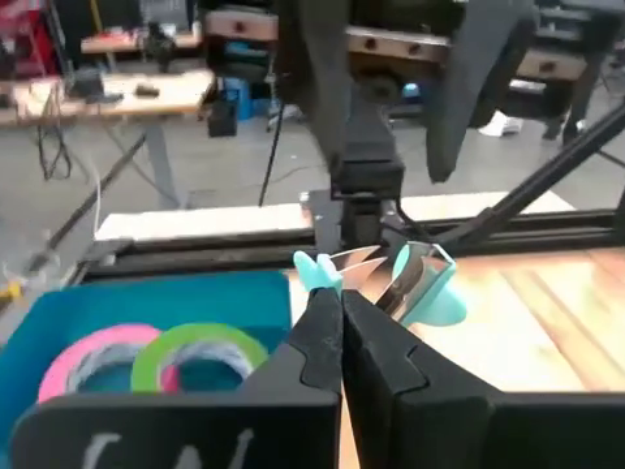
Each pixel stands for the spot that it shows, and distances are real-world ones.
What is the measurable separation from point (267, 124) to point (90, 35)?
1.606m

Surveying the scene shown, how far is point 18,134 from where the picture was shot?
355.8 cm

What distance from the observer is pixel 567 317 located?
462mm

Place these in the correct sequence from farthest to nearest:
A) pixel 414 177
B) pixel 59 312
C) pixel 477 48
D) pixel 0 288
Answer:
pixel 414 177
pixel 0 288
pixel 59 312
pixel 477 48

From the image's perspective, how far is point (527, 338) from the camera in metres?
0.436

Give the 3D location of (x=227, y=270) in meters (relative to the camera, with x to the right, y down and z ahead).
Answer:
(-0.110, 0.046, 0.541)

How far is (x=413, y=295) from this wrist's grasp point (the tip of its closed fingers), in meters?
0.029

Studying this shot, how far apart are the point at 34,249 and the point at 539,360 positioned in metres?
2.411

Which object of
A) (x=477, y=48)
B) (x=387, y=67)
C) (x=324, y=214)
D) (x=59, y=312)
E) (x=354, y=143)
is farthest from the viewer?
(x=324, y=214)

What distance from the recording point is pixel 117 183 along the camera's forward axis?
2.674 metres

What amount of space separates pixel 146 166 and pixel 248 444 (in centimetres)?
301.4

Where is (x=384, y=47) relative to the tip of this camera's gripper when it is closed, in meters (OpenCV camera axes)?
(0.025, -0.105, 0.082)

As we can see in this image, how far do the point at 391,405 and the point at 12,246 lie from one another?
2.660 m

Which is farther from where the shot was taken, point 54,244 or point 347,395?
point 54,244

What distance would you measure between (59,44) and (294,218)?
375.7 centimetres

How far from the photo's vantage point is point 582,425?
0.116 ft

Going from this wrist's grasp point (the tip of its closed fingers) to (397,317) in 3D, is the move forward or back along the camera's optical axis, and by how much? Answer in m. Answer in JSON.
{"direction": "forward", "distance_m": 0.020}

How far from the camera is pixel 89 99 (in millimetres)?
1701

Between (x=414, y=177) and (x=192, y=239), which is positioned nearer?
(x=192, y=239)

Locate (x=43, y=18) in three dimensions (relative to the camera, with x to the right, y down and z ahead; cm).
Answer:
(-219.3, -175.7, 336.4)

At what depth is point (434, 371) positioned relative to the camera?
0.064 metres

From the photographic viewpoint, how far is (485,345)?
42.9 cm

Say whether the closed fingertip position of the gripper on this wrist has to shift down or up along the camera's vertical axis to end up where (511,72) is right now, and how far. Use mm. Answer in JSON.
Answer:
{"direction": "up", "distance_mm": 88}

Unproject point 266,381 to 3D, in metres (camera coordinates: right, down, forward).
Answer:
(-0.007, 0.021, 0.061)

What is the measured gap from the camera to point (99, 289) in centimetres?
42.1

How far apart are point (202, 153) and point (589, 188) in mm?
2486

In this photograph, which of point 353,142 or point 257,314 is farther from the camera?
point 353,142
